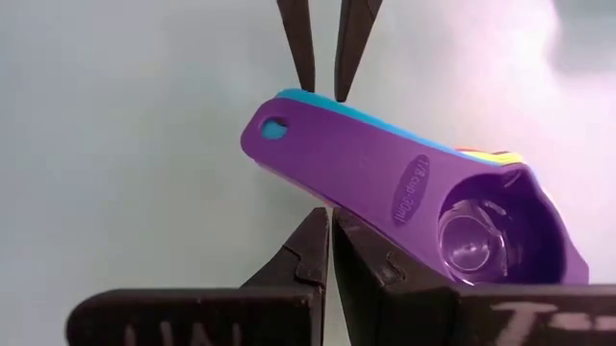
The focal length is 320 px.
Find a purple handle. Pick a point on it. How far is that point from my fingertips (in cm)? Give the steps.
Where the fingertips would meet: at (337, 225), depth: about 10.9 cm
Purple handle: at (405, 184), depth: about 11.6 cm
Ahead = object depth - fingertip depth = 11.6 - 10.9 = 0.7 cm
Right of the fingertips: about 2.6 cm
Down from the fingertips: about -1.4 cm
Total distance = sqrt(ahead^2 + right^2 + down^2) = sqrt(0.7^2 + 2.6^2 + (-1.4)^2) = 3.0 cm
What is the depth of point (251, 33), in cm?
20.2
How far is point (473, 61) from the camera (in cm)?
22.4
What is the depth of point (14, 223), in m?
0.153
